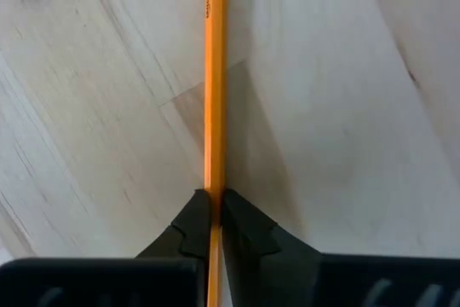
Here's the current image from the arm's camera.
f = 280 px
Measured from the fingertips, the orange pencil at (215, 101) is 4.0 cm away.
